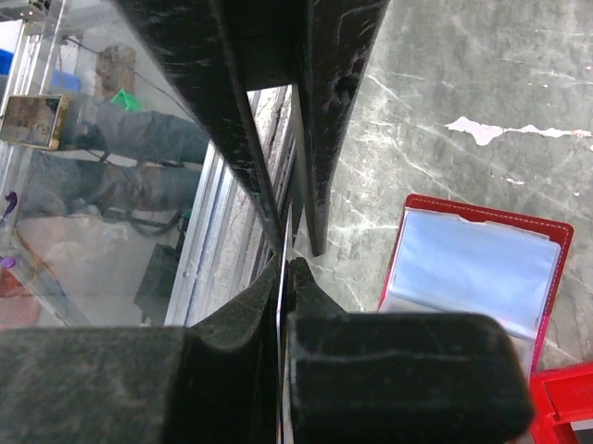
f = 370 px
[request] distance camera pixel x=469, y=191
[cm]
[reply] I'd estimate 25.7 centimeters.
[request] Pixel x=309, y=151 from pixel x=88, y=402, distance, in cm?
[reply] Approximately 10.5 centimeters.
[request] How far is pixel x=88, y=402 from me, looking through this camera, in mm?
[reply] That's 30 millimeters.
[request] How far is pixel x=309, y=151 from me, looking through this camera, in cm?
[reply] 12.5 centimeters from the camera.
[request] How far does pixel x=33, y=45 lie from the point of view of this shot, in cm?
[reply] The camera is 58.4 centimeters from pixel x=33, y=45.
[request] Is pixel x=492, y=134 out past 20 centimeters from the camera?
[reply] yes
